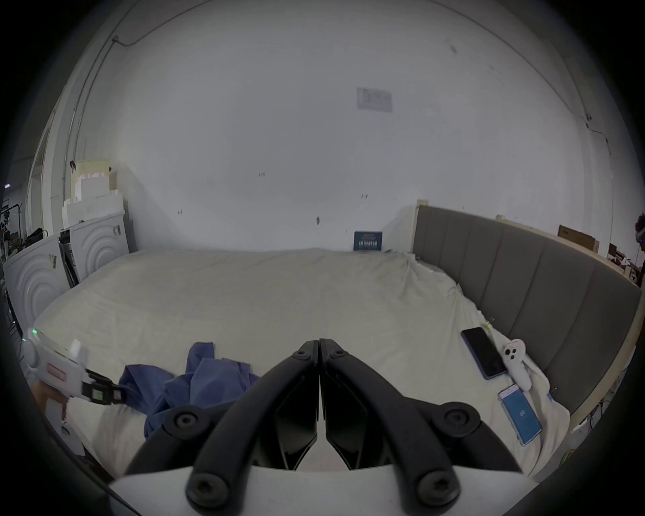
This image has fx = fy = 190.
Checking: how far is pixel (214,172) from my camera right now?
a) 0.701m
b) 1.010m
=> b
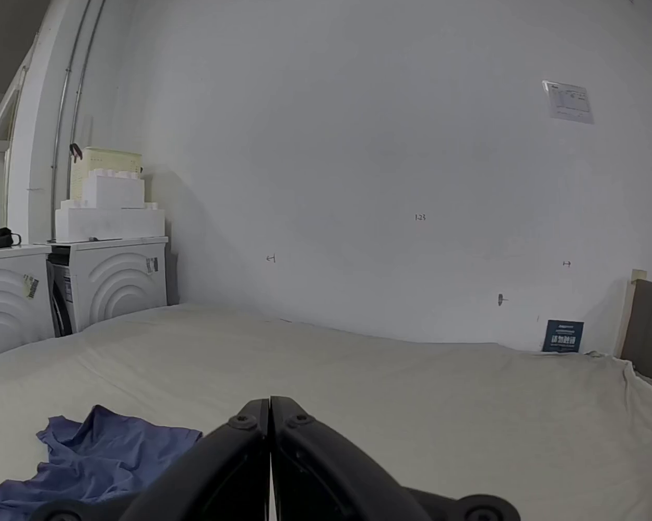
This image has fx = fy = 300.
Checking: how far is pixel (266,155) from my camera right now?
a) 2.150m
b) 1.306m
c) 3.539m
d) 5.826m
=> b
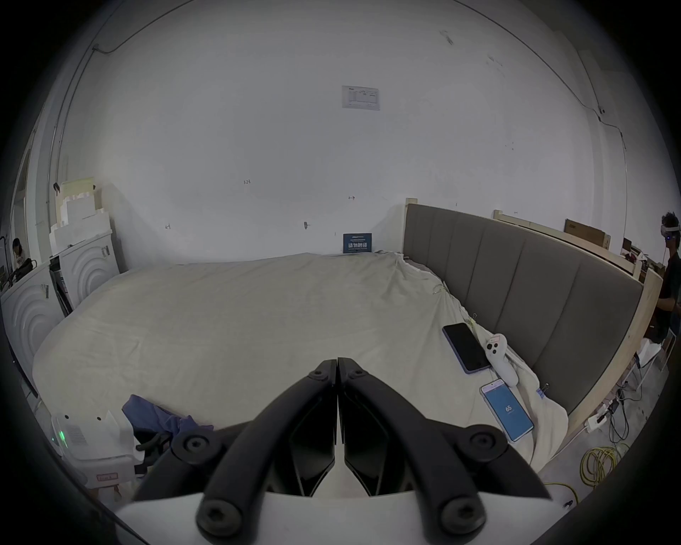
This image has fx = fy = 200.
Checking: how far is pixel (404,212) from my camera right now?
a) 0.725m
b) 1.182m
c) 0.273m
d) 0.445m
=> b
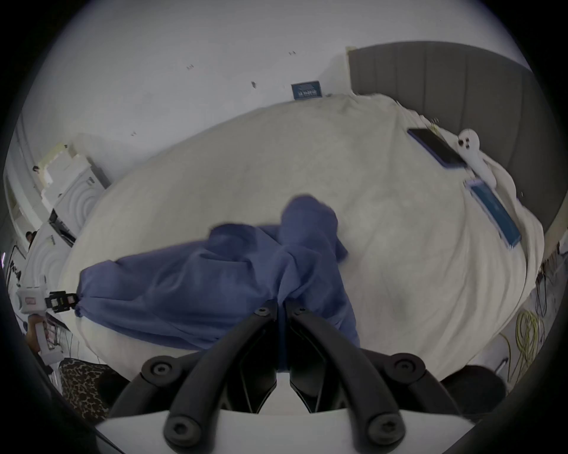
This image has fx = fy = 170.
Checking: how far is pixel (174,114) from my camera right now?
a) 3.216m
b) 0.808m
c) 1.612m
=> b
